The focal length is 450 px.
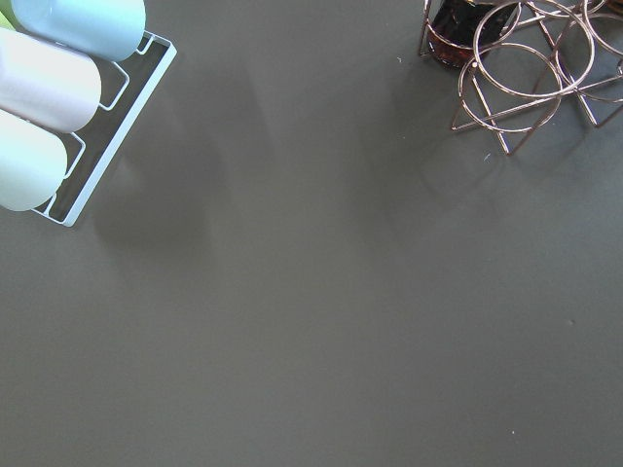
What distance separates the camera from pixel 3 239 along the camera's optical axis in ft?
1.553

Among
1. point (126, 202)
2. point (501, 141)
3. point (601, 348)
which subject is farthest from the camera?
point (126, 202)

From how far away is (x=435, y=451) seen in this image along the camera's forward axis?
38.6 cm

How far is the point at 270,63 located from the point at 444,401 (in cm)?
37.8

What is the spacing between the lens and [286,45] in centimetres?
49.1

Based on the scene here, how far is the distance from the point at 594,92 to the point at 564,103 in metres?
0.031

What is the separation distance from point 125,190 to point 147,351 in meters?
0.168

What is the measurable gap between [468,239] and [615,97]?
207 millimetres

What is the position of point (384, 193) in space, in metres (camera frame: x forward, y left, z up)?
(0.442, -0.071, 0.042)

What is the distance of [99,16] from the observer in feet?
1.248

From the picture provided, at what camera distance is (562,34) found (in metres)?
0.375

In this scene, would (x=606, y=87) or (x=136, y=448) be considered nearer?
(x=136, y=448)

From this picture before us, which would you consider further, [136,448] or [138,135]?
[138,135]

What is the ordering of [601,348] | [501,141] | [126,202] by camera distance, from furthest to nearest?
[126,202], [501,141], [601,348]

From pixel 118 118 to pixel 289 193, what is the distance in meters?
0.208

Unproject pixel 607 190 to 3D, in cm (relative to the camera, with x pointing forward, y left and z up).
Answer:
(42.1, -27.6, 4.3)

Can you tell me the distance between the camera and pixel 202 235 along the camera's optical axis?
45.1 centimetres

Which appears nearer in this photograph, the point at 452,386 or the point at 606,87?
the point at 452,386

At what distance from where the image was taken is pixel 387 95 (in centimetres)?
46.5

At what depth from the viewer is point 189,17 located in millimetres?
512

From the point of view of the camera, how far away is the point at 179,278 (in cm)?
44.4

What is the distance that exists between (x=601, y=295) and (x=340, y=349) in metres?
0.237

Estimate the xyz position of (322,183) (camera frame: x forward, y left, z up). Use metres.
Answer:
(0.451, -0.011, 0.053)
